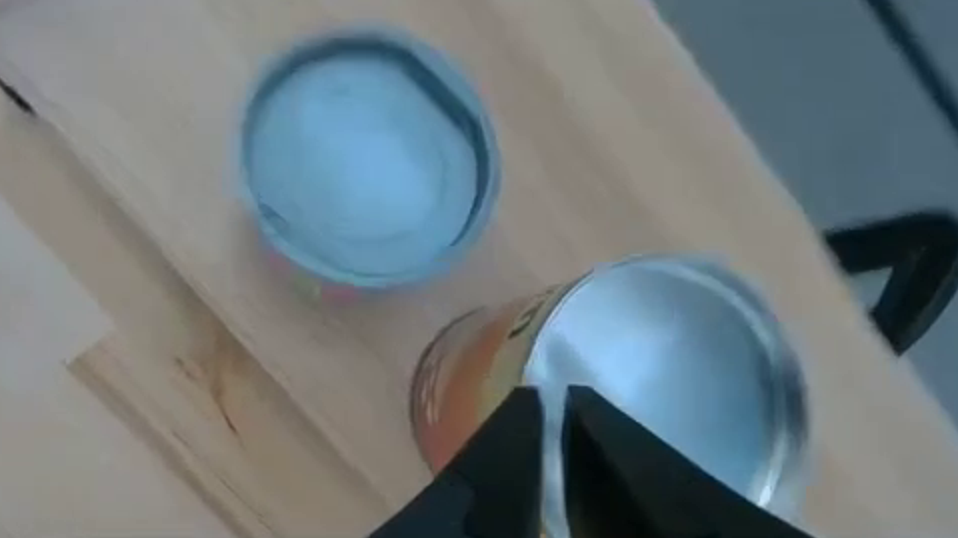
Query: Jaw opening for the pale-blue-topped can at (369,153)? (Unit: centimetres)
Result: Around 6 centimetres
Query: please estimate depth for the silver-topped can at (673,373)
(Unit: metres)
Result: Around 0.14 metres
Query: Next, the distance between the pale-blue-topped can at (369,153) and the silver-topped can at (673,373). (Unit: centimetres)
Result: Around 9 centimetres
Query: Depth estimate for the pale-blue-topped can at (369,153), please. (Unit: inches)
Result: Around 6 inches
